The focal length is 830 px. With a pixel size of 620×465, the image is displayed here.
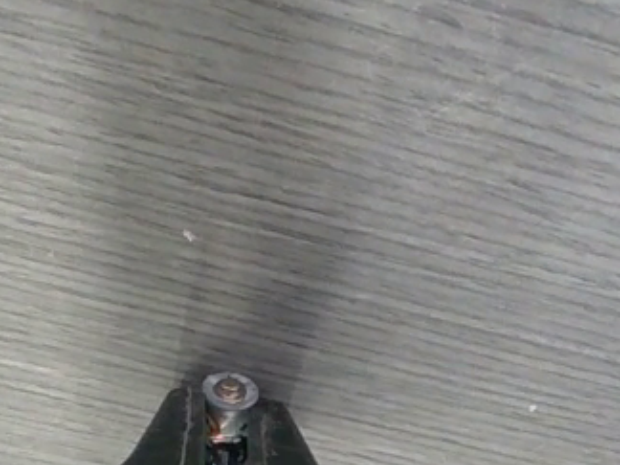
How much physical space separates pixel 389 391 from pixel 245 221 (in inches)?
1.68

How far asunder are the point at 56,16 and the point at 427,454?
0.331ft

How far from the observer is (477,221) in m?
0.134

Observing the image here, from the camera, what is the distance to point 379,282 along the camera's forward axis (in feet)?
0.453

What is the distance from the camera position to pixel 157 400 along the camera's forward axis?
148 millimetres

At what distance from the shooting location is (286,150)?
127mm

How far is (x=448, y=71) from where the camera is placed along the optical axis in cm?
12.3

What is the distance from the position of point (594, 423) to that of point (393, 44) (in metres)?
0.082

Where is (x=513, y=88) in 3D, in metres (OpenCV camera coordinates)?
(0.029, -0.020, 0.124)

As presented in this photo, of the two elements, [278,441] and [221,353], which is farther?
[221,353]

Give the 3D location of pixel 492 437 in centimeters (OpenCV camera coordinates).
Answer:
(3.4, 3.9, 15.5)

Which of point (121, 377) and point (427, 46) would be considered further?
point (121, 377)

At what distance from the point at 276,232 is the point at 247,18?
0.110 ft

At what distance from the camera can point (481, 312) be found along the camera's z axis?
142 mm

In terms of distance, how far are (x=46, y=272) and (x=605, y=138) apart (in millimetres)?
90

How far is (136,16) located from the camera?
117mm

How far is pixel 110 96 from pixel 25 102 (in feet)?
0.041

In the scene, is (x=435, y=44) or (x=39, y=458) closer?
(x=435, y=44)

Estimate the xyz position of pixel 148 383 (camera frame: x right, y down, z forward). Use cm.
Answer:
(-2.9, 2.7, 14.6)

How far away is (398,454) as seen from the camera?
156 millimetres

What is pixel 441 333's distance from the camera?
0.144 meters
